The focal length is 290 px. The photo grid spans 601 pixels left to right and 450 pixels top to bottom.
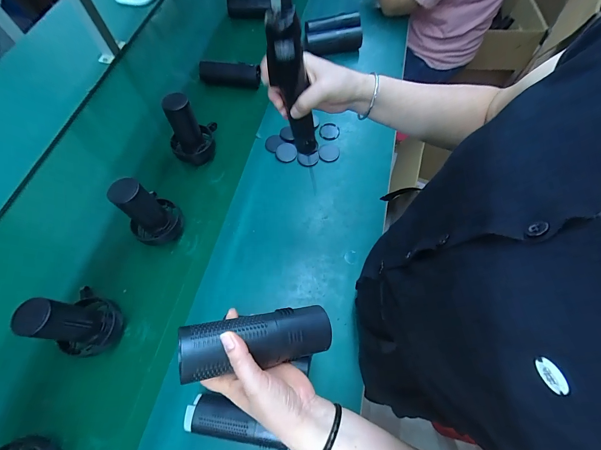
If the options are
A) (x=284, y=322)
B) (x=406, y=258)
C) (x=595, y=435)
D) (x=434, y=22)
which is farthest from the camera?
(x=434, y=22)

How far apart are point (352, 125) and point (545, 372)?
0.666 m

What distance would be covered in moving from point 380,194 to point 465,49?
74.4cm

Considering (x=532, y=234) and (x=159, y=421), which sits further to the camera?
(x=159, y=421)

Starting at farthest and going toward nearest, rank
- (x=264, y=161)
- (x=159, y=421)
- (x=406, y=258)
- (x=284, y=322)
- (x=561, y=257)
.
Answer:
(x=264, y=161) > (x=159, y=421) > (x=284, y=322) > (x=406, y=258) > (x=561, y=257)

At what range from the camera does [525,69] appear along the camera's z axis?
1.589m

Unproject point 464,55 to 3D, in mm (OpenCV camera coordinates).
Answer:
(583, -600, 1034)

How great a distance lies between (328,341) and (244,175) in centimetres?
44.4

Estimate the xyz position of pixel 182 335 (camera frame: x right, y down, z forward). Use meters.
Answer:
(-0.118, 0.110, 0.289)

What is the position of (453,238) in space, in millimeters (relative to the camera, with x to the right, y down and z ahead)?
(114, 10, 217)

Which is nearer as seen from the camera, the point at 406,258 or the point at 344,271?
the point at 406,258

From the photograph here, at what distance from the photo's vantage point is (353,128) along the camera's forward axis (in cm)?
73.1

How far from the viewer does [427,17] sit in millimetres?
890

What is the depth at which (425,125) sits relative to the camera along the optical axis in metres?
0.403

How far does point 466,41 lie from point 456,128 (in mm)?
827

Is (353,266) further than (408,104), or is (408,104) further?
(353,266)

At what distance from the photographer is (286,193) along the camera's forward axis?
0.659 m

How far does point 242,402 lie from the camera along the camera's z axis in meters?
0.287

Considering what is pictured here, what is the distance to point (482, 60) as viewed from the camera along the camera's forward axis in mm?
1371

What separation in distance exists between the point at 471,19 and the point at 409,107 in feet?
2.676

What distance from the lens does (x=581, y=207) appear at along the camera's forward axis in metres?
0.162

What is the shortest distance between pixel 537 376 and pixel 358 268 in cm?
43.8

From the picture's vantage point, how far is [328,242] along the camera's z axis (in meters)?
0.616
